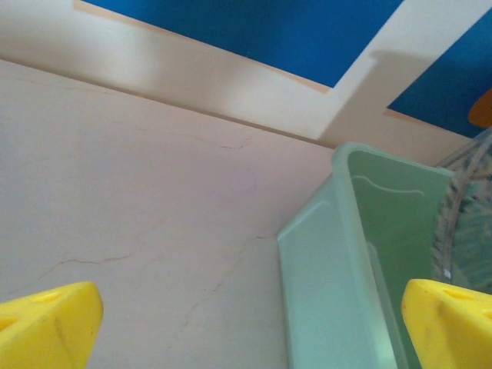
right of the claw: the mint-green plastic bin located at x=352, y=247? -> yes
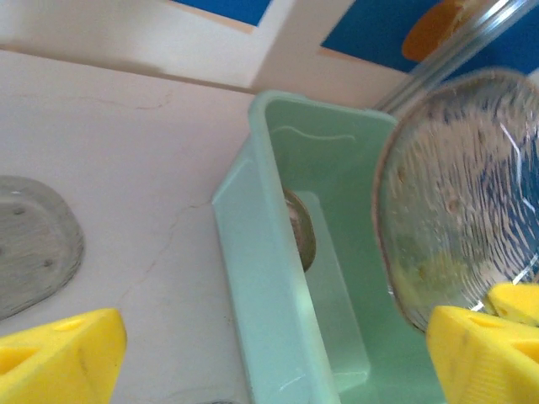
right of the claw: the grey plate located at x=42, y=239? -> no
